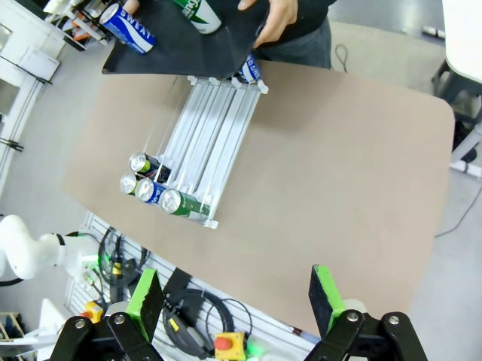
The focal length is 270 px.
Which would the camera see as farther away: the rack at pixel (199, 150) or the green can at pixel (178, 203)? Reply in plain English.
From the camera's viewpoint, the farther of the rack at pixel (199, 150) and the green can at pixel (178, 203) is the rack.
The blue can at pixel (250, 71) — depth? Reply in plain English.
The distance between the lens and the blue can at pixel (250, 71) is 65 cm.
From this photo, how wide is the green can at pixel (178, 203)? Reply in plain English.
In reality, the green can at pixel (178, 203) is 5 cm wide.
